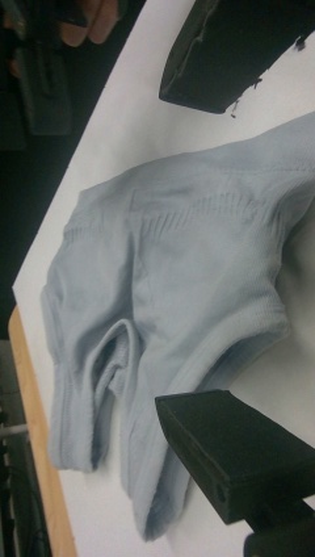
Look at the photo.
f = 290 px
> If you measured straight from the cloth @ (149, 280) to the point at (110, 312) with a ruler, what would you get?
My estimate is 4.9 cm.
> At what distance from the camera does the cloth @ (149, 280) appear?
It's 22.8 cm away.
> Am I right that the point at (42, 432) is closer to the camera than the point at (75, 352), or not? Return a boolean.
False
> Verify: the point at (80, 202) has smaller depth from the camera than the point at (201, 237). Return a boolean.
False
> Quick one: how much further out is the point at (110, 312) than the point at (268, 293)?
The point at (110, 312) is farther by 11.2 cm.
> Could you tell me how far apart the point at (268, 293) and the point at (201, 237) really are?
About 7.0 cm, straight-line.
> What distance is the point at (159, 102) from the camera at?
It's about 30.9 cm away.
